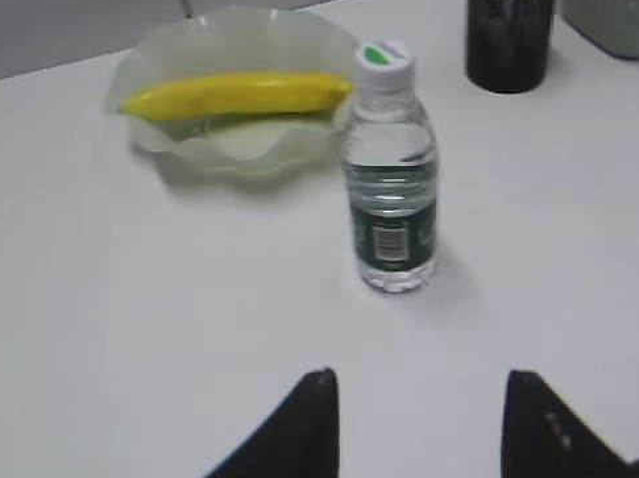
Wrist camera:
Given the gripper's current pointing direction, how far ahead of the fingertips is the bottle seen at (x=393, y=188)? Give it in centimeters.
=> 26.2cm
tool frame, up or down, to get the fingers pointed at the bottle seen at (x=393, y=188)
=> down
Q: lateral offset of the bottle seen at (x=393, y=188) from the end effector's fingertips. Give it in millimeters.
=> left: 11mm
